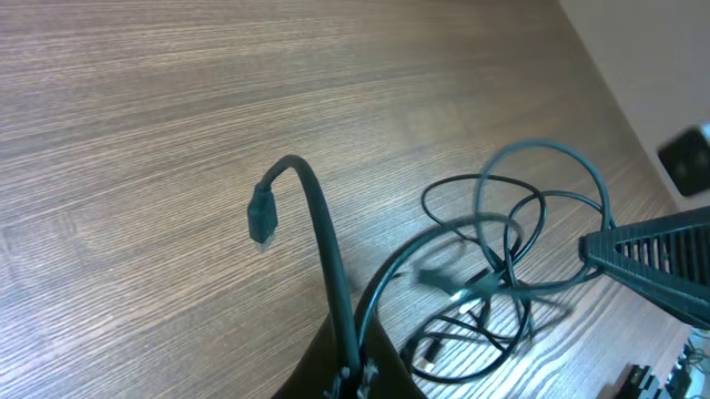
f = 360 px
Query: Checking: how far is pixel (346, 89) from my camera right now? Round it.
Result: About 16 in.
Query: Need to know the nearer one: pixel (485, 87) or pixel (201, 134).
Result: Pixel (201, 134).
Query: What is the depth value of pixel (368, 44)? Round it.
Result: About 18 in.
Query: Estimate the camera's range to pixel (107, 288). Round it.
Result: About 10 in.
Query: is pixel (627, 140) more distant from the lens than pixel (348, 81)
(yes/no)
Result: Yes.
Query: How far would I have to move to get from pixel (368, 44) to pixel (346, 89) in a straight line? Round it.
Result: About 3 in.
Query: How far would I have to move to get from pixel (201, 134) to pixel (627, 140) in a straight line? Round it.
Result: About 30 in.
